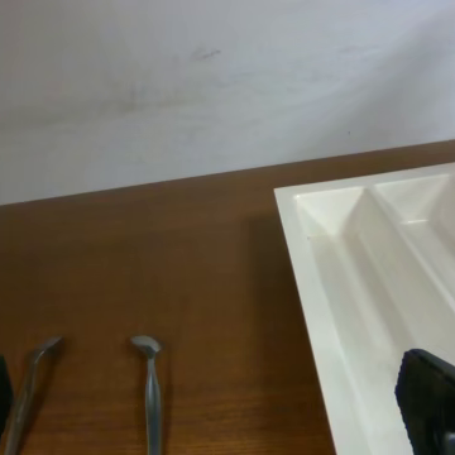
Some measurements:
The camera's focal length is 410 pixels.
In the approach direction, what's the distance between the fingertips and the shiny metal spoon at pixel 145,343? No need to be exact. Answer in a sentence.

The forward offset of the shiny metal spoon at pixel 145,343 from the gripper's fingertips along the gripper's pointing direction is 187 millimetres.

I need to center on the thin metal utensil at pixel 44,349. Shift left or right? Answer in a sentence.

Relative to my fingers, the thin metal utensil at pixel 44,349 is on my left.

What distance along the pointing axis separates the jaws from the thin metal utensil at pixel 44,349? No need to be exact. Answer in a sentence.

The along-axis distance from the fingertips to the thin metal utensil at pixel 44,349 works out to 197 millimetres.

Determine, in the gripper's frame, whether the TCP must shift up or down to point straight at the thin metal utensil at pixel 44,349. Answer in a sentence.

To aim directly at the thin metal utensil at pixel 44,349, the end effector must shift, in its own frame, down.

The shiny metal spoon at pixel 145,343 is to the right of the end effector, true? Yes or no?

no

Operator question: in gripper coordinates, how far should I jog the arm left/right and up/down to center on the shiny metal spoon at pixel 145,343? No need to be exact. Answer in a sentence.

In the end effector's frame, pointing the fingers straight at the shiny metal spoon at pixel 145,343 calls for a shift of 50 millimetres left and 158 millimetres down.

